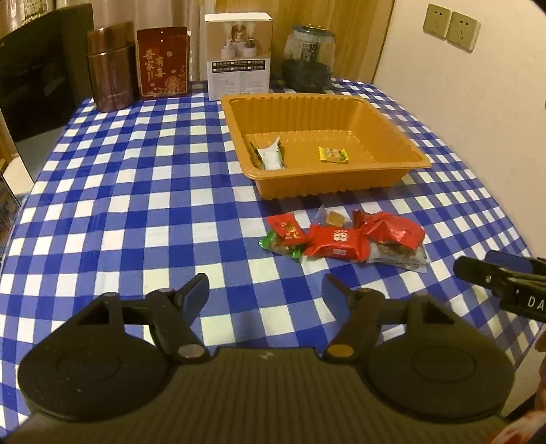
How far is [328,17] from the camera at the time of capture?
0.512m

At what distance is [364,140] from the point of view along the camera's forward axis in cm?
42.7

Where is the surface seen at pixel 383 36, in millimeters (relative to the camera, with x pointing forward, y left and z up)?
(574, -357, 547)

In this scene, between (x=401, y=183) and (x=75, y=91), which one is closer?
(x=401, y=183)

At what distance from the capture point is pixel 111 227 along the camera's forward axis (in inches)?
10.33

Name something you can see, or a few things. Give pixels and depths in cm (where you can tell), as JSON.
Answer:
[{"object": "glass jar", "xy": [309, 57]}, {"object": "white-wrapped snack", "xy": [271, 155], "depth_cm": 34.0}, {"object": "brown tin", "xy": [109, 68], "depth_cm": 37.8}, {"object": "white carton", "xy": [239, 55], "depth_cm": 43.6}, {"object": "small yellow candy", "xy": [333, 153], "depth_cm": 37.5}, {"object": "red box", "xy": [162, 63], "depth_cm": 43.1}]

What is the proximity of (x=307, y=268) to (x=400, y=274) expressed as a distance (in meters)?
0.112

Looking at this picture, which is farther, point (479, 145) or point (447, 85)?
point (447, 85)

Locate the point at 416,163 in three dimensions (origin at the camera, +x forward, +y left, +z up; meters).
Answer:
(0.304, -0.208, 0.072)

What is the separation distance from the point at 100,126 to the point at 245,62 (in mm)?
322

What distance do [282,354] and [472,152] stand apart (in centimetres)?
61.9

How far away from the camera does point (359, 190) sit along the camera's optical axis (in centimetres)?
34.7

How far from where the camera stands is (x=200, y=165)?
354mm

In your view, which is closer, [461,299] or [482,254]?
[461,299]

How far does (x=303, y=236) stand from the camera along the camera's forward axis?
0.256 meters

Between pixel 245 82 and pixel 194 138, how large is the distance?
0.195m

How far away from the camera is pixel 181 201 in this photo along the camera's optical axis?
0.304m

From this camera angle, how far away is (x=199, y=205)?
304mm
